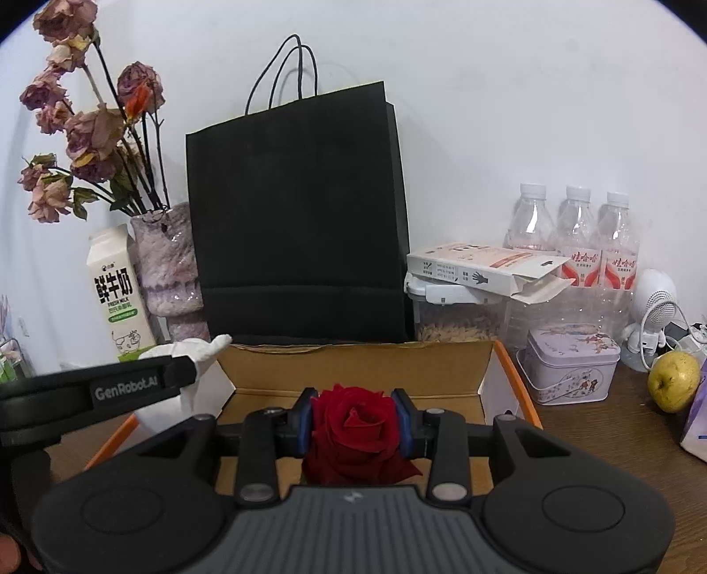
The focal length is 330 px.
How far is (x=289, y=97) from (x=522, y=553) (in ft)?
1.598

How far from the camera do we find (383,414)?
0.115m

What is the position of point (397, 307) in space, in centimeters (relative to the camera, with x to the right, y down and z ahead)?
(4.3, -1.1, 32.8)

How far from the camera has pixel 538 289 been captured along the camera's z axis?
26.5cm

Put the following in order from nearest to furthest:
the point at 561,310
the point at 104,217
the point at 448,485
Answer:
1. the point at 448,485
2. the point at 561,310
3. the point at 104,217

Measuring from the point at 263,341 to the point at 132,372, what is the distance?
27.6cm

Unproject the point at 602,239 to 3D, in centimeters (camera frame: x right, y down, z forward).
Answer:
(31.1, -9.9, 31.7)

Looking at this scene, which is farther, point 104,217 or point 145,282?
point 104,217

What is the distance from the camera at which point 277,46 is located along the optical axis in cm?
33.4

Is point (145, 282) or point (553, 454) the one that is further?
point (145, 282)

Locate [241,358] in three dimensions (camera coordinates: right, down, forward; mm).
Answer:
(-131, 47, 366)

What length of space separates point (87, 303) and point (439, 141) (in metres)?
0.883

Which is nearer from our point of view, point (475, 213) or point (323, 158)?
point (323, 158)

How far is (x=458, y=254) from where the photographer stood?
0.331m

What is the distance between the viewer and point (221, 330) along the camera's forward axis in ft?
1.322

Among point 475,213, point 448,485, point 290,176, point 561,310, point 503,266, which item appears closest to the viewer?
point 448,485

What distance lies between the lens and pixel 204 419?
87 mm

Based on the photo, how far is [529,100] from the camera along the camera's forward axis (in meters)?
0.297

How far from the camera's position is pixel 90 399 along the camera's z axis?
0.088 meters

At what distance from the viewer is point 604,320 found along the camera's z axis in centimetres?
33.2

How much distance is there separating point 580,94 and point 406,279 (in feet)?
1.144

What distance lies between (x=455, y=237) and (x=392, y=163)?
0.165m

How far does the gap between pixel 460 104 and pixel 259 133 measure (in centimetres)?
24.1
